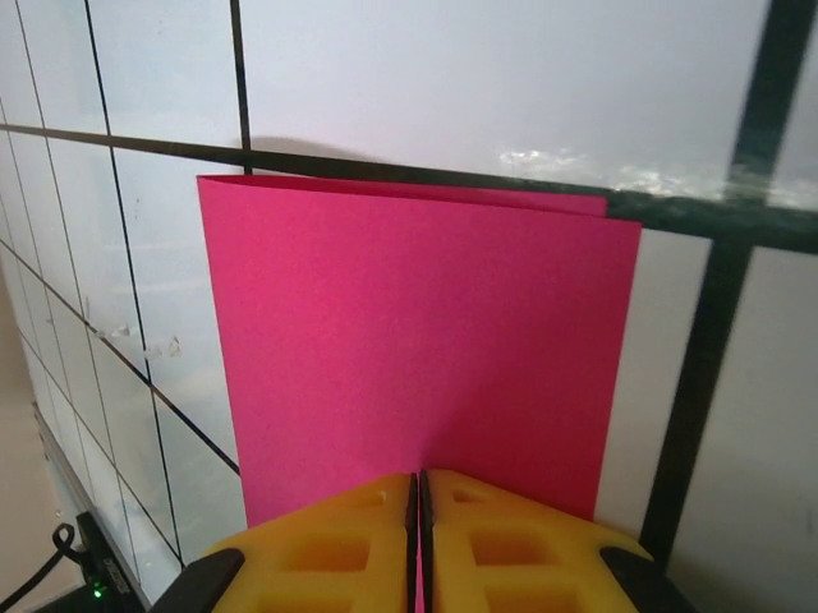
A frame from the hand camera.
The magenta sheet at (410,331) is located 32 millimeters from the end effector's fingertips.
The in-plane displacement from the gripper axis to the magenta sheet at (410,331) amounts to 2 millimeters left and 32 millimeters up.
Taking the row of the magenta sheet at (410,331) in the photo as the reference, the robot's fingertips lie below it.
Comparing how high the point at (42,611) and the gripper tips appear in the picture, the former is lower.
